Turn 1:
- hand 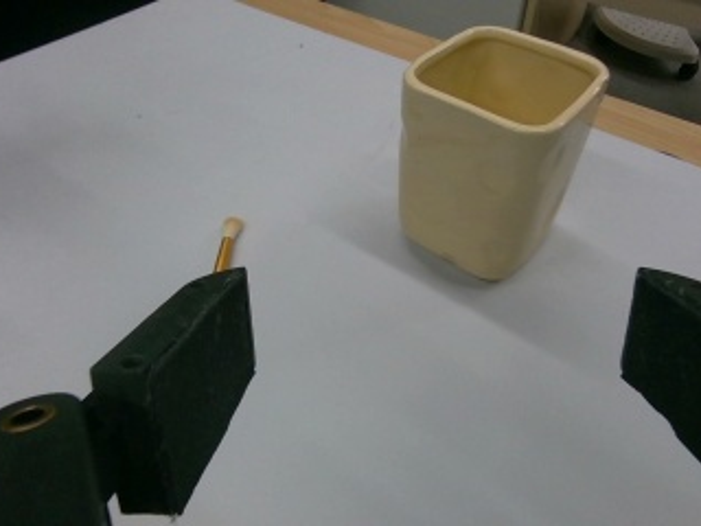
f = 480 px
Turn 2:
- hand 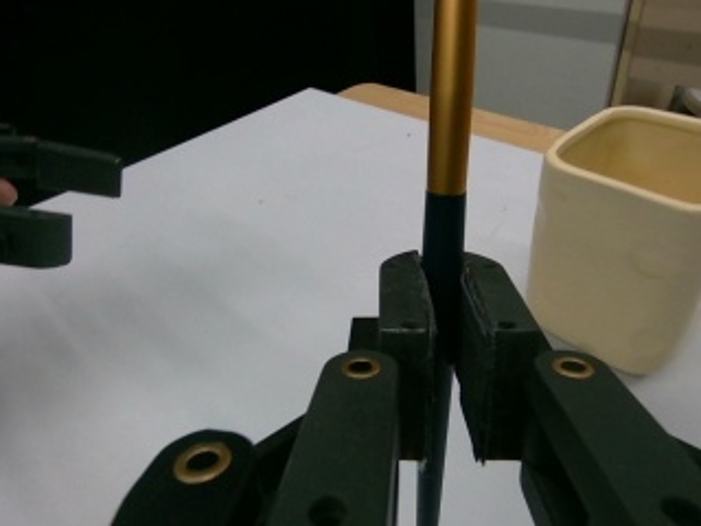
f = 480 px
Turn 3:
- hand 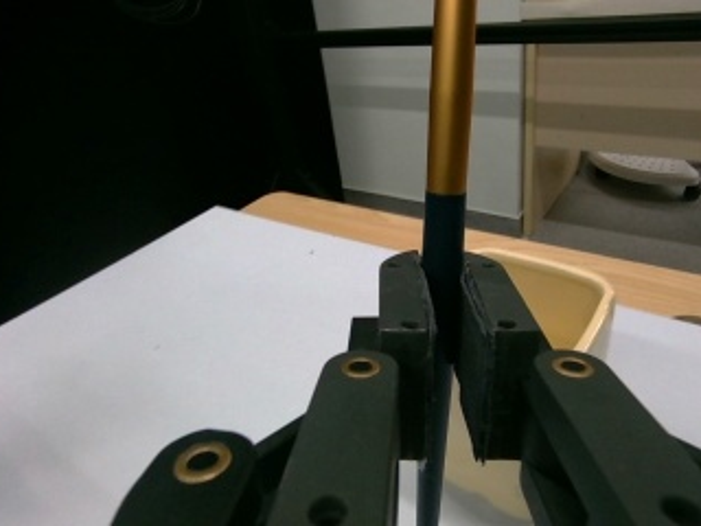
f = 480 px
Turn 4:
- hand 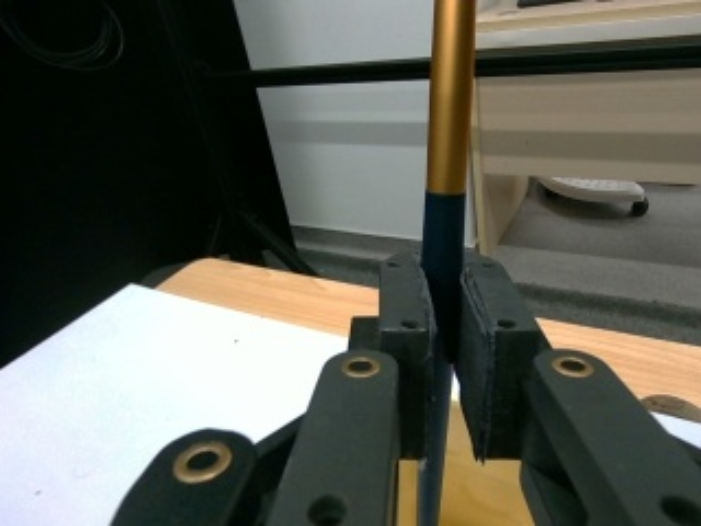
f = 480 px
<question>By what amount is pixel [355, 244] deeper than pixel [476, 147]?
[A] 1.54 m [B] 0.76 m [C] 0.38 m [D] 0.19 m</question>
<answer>C</answer>
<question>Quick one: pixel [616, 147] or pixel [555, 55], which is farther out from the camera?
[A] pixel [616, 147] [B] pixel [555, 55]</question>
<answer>A</answer>
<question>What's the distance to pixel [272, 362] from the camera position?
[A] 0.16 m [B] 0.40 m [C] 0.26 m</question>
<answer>B</answer>
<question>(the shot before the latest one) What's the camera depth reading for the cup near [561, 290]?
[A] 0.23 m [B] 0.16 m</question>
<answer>A</answer>
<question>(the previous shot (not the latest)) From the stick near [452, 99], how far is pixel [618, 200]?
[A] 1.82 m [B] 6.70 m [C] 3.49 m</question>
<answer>A</answer>
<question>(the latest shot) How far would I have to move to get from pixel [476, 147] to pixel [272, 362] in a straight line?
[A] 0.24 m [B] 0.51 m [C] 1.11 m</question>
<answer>C</answer>
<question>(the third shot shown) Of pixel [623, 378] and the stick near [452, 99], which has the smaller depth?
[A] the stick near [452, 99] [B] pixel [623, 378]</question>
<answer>A</answer>
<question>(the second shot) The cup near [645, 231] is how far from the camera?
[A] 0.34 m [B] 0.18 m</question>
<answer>B</answer>
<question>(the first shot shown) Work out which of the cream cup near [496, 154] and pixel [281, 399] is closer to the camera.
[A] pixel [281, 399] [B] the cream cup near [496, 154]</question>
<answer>B</answer>
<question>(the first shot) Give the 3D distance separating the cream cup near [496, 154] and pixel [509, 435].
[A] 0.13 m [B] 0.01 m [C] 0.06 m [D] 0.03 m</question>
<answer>A</answer>
